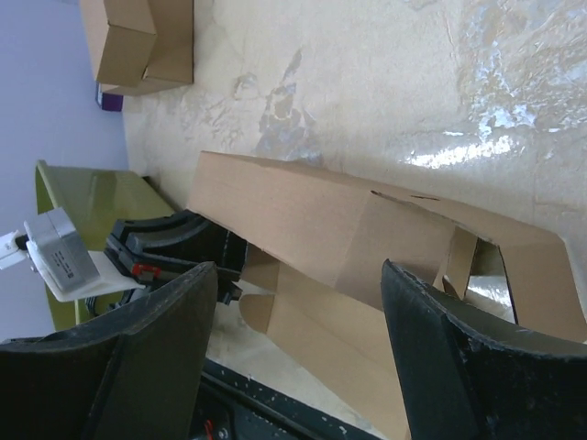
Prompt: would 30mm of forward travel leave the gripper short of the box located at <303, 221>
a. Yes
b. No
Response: a

